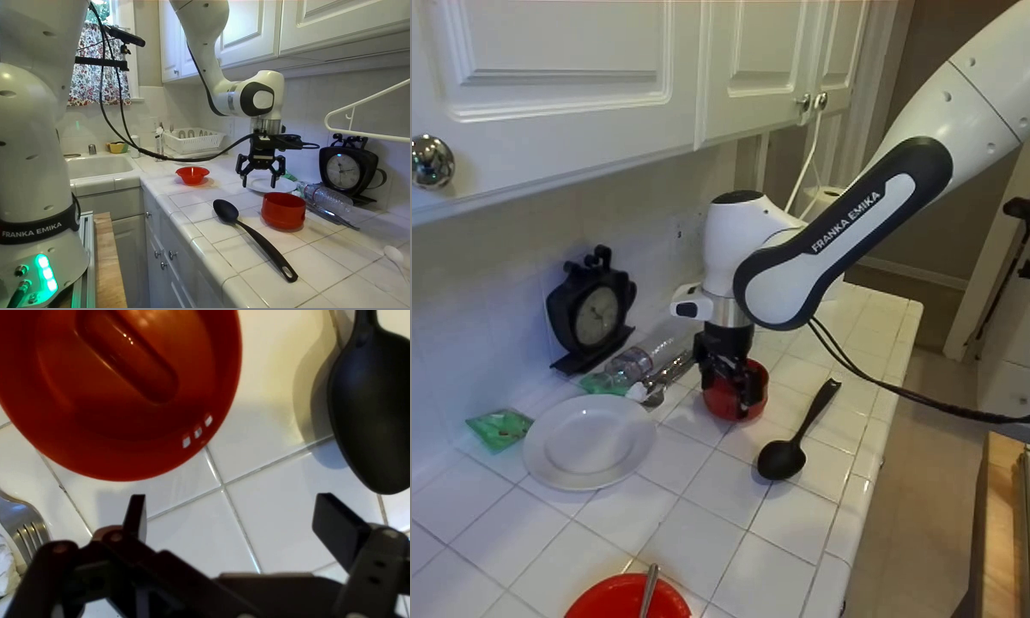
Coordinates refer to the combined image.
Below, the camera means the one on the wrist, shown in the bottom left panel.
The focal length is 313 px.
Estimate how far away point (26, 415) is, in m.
0.185
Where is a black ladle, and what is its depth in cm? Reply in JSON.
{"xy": [385, 412], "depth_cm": 20.6}
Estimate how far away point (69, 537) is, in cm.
25.4
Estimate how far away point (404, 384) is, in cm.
20.2
